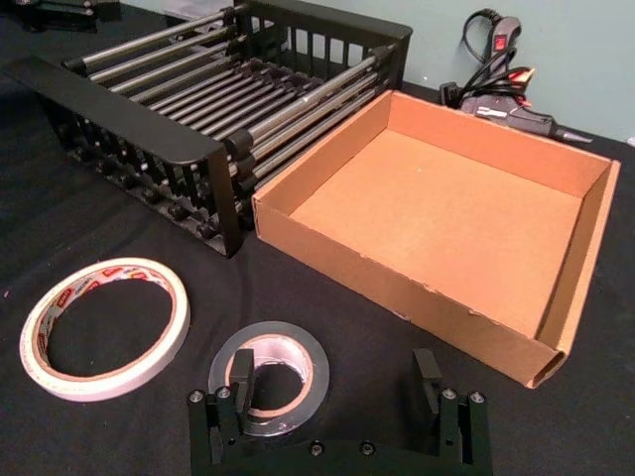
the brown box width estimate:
20.2 cm
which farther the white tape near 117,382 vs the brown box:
The brown box
